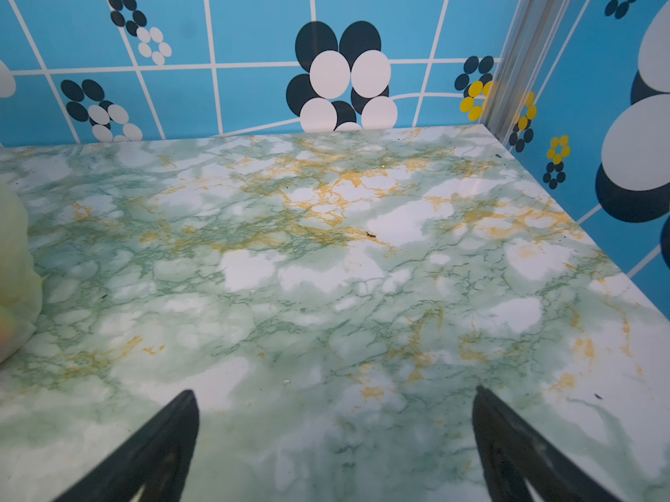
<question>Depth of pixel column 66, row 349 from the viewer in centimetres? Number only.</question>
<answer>18.8</answer>
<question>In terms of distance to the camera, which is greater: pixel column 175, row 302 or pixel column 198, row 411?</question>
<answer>pixel column 175, row 302</answer>
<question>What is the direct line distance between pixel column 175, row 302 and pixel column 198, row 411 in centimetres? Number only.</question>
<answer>14.2</answer>
